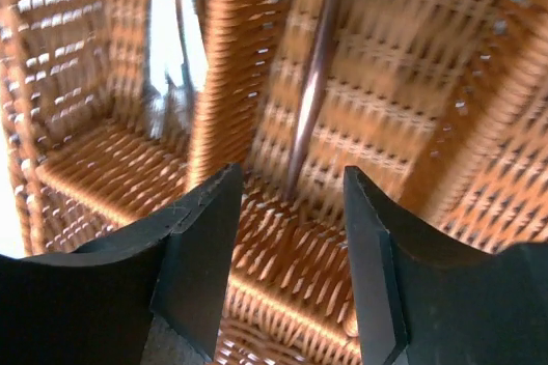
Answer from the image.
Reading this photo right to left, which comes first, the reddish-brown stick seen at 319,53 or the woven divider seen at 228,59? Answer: The reddish-brown stick.
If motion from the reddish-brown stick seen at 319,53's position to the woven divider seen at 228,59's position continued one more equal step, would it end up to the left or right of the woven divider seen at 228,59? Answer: Left.
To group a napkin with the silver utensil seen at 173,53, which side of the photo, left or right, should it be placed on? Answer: Left.
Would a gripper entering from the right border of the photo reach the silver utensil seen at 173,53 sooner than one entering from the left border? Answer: No.
